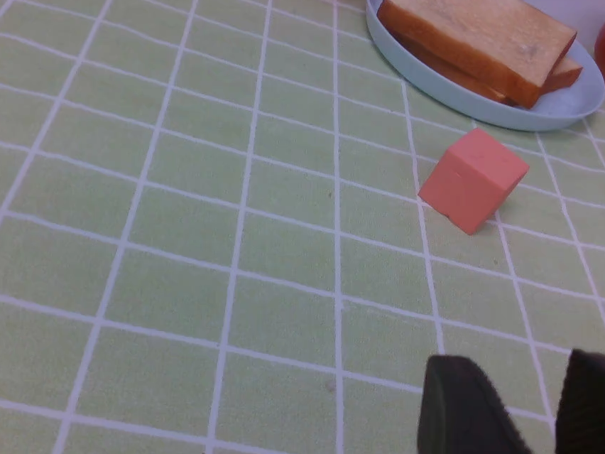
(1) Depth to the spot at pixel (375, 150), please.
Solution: 39.0 cm
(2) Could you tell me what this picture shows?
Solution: A table covered in a green cloth with a pale grid holds a small red block and a light plate of bread or a sandwich, with dark gripper fingers at the lower right.
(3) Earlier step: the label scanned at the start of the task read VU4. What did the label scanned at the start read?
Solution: VU4
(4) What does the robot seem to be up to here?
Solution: Possibly picking up or placing tabletop items
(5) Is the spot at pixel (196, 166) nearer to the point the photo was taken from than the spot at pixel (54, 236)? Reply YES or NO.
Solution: NO
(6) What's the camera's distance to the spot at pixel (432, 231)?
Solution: 35.4 cm
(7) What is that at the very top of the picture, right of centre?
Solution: A sandwich or bread slices on a plate
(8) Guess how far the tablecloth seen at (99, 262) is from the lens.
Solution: 25.9 cm
